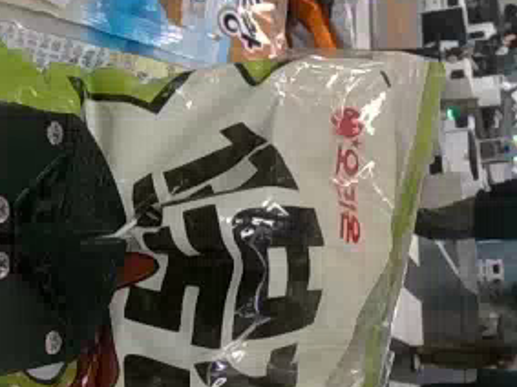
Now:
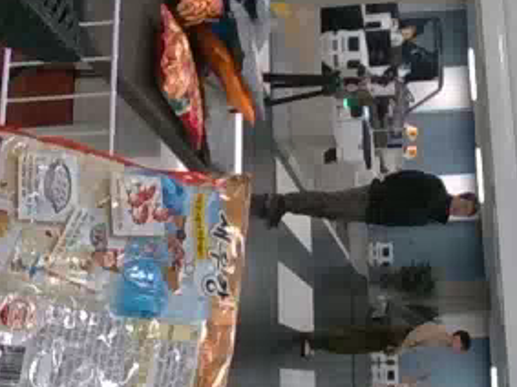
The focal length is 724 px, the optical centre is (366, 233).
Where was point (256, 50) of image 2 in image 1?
[348, 8]
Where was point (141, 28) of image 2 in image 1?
out of view
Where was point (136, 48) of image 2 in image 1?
out of view
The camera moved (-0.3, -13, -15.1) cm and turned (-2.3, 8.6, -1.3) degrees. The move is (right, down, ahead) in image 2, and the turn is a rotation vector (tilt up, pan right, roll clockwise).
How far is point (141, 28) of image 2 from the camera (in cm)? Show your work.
Match in image 1: out of view, so can't triangulate
Depth by eye ≈ 126.5 cm
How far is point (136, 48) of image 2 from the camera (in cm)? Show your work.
Match in image 1: out of view, so can't triangulate
Depth by eye ≈ 123.4 cm
